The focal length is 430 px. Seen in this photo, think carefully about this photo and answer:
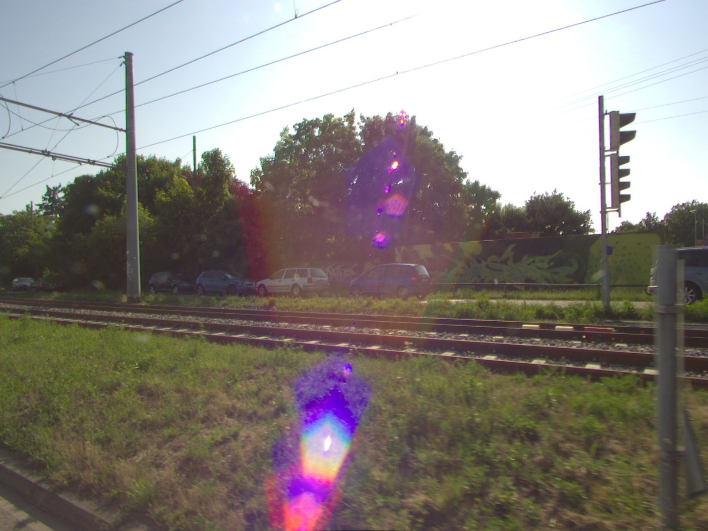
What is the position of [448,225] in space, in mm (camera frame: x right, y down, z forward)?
(9213, -3690, 42071)

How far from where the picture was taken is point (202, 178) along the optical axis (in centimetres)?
3045

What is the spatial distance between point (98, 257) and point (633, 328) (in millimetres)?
37611

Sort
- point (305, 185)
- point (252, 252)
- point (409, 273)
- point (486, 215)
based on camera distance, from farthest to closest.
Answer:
point (486, 215) → point (305, 185) → point (252, 252) → point (409, 273)

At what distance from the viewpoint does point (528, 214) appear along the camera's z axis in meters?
67.7

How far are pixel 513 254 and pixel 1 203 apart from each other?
37.6 m

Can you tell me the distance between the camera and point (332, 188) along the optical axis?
31931 millimetres

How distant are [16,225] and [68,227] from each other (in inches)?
1184

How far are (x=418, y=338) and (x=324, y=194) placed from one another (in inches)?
1058

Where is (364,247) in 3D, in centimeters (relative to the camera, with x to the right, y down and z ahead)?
(104, -165, 4136)

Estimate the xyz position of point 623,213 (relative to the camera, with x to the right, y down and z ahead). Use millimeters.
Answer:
(5894, -1102, 9430)

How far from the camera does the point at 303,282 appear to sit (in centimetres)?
2132

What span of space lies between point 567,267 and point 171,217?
24.6 meters

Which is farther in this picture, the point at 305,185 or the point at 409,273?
the point at 305,185

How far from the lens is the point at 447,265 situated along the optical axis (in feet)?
90.0

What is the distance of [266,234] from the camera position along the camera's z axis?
2857 cm

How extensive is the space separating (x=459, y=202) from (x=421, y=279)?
2514 cm

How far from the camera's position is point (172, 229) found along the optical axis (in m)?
30.9

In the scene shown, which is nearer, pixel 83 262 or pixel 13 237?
pixel 83 262

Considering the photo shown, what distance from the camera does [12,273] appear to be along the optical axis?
5866 cm

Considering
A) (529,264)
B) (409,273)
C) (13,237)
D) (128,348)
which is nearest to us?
(128,348)

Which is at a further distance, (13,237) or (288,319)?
(13,237)

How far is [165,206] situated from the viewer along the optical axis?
99.1 ft
